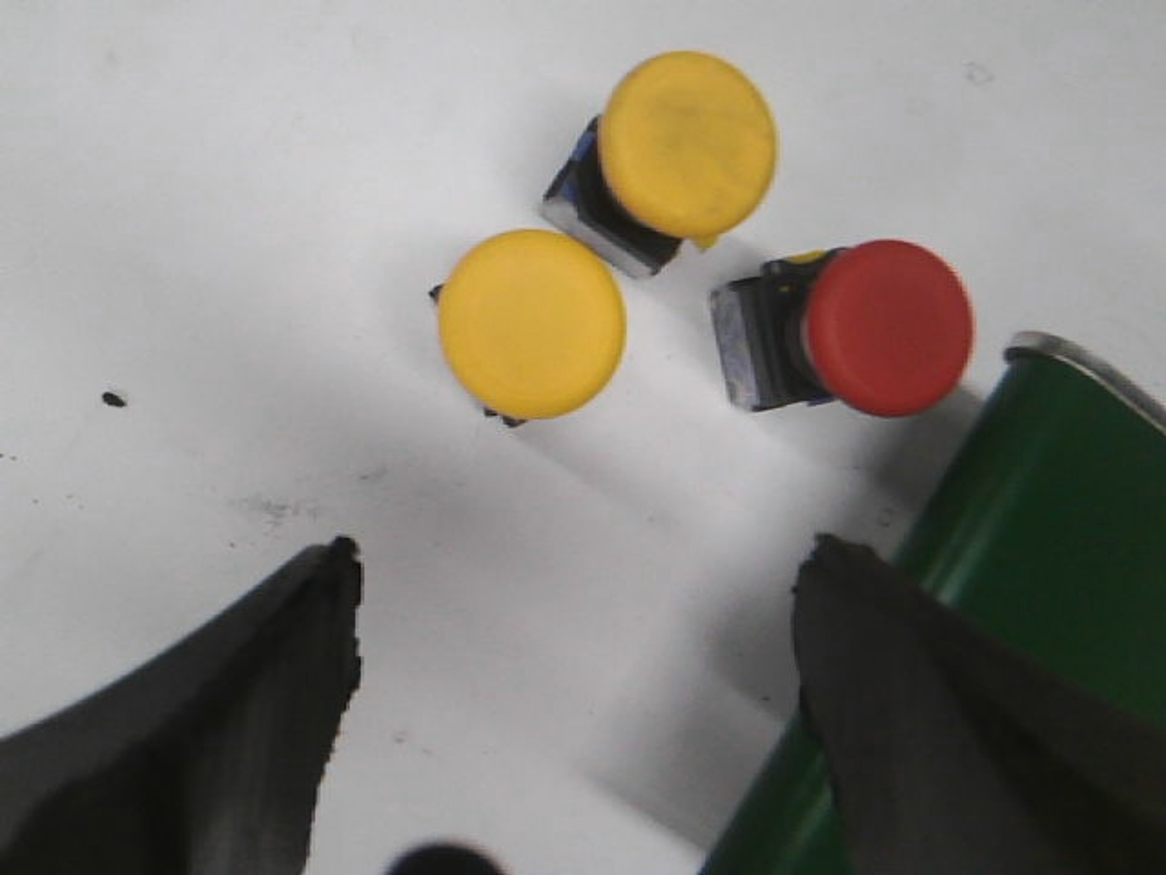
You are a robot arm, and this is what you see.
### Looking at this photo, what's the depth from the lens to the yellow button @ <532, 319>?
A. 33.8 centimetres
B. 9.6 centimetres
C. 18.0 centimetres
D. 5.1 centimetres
C

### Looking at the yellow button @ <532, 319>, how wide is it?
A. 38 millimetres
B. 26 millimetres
A

